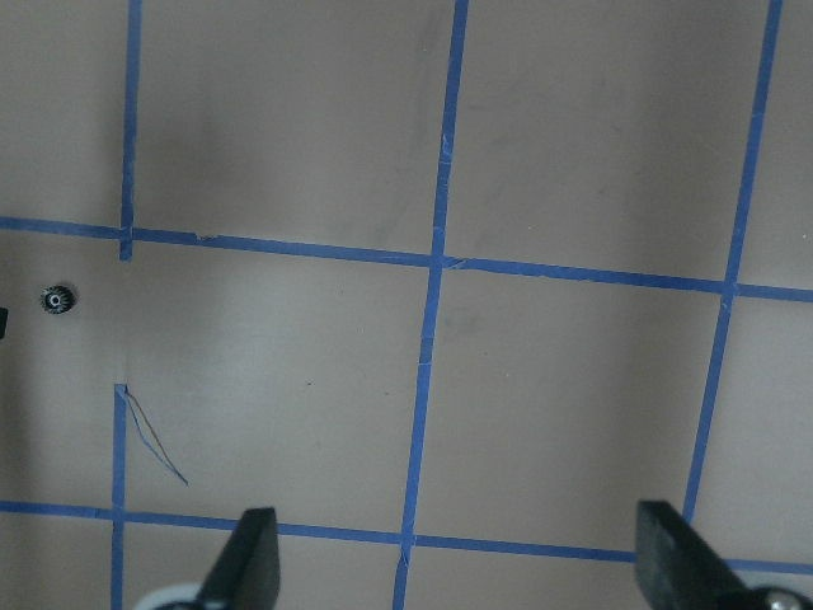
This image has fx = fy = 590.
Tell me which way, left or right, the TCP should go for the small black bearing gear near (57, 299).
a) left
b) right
a)
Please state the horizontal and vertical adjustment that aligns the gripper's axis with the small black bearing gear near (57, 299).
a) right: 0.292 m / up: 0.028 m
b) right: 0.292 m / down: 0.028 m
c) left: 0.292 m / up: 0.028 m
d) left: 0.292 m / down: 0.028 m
c)
